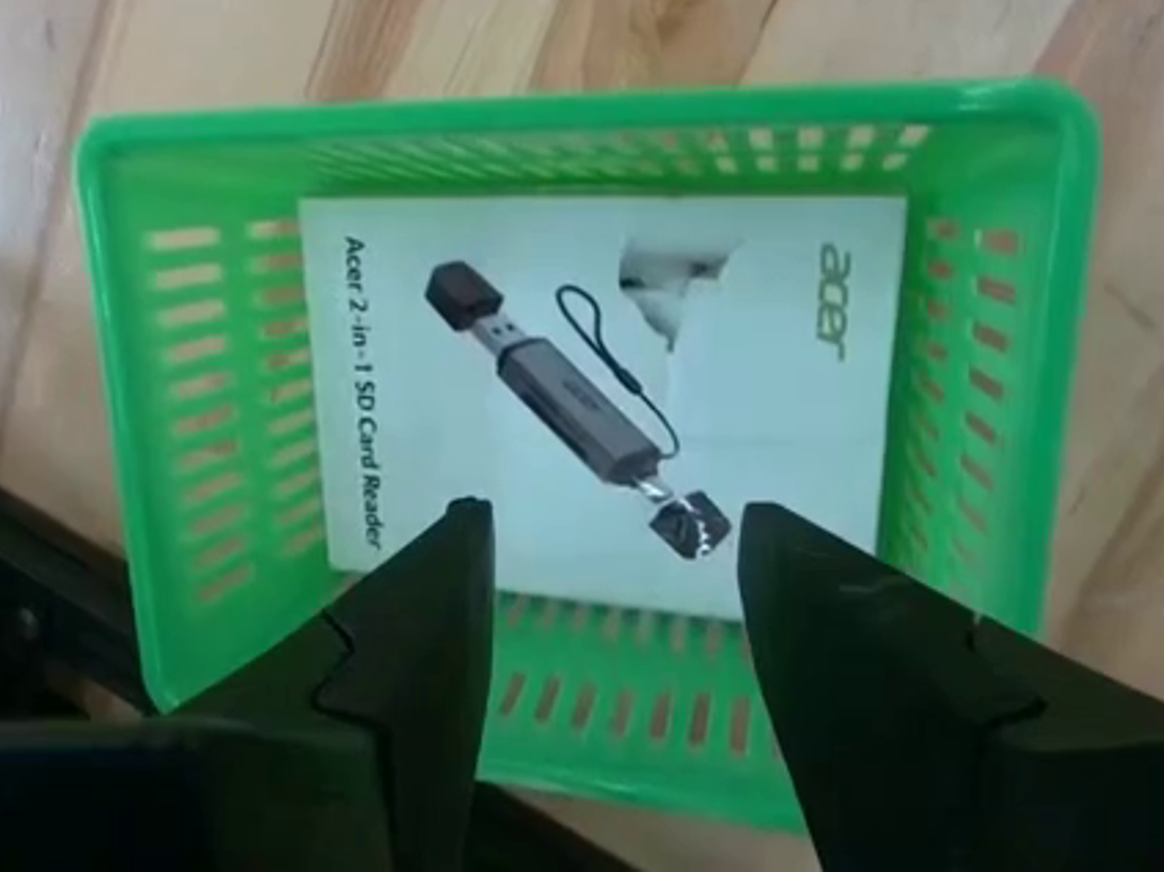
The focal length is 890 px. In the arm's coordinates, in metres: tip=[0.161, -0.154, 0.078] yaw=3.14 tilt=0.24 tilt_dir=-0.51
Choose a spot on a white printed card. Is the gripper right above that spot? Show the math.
White printed card: at (598, 391)
Where the gripper would land: (662, 408)
Error right in the image ≈ -0.012 m
Error up in the image ≈ 0.002 m
Image right, in the arm's axes = (cos(yaw), sin(yaw)) = (cos(3.14), sin(3.14)) = (-1.000, 0.002)
Image up, in the arm's axes = (-sin(yaw), cos(yaw)) = (-0.002, -1.000)
Move = error right × image right + error up × image up = -0.012 × (-1.000, 0.002) + 0.002 × (-0.002, -1.000) = (0.012, -0.002) m
Goal = tip + move = (0.161, -0.154) + (0.012, -0.002) = (0.173, -0.156) m
Length of the move = √(0.012² + (-0.002)²) = 0.012 m
Lined up (within 0.02 m)? 0.012 < 0.02, so yes
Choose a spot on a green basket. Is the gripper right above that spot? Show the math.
Green basket: at (202, 433)
Where the gripper would land: (662, 408)
Error right in the image ≈ -0.085 m
Error up in the image ≈ -0.004 m
Image right, in the arm's axes = (cos(yaw), sin(yaw)) = (cos(3.14), sin(3.14)) = (-1.000, 0.002)
Image up, in the arm's axes = (-sin(yaw), cos(yaw)) = (-0.002, -1.000)
Move = error right × image right + error up × image up = -0.085 × (-1.000, 0.002) + (-0.004) × (-0.002, -1.000) = (0.085, 0.004) m
Goal = tip + move = (0.161, -0.154) + (0.085, 0.004) = (0.246, -0.150) m
Length of the move = √(0.085² + 0.004²) = 0.085 m
Lined up (within 0.02 m)? 0.085 ≥ 0.02, so no
